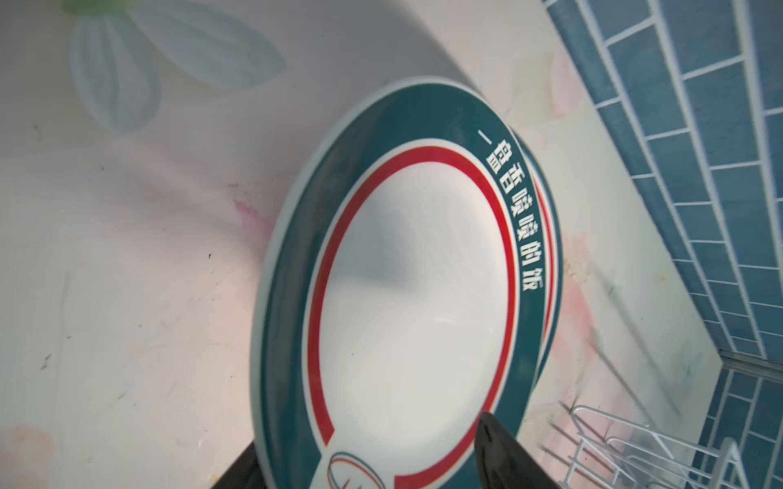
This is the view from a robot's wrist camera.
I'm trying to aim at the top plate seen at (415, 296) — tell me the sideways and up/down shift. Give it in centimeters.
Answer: Right 2.1 cm, then up 0.4 cm
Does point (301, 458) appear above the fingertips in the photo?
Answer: No
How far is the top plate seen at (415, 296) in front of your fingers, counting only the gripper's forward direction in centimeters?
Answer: Roughly 6.9 cm
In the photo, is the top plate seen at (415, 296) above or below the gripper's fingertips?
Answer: Above
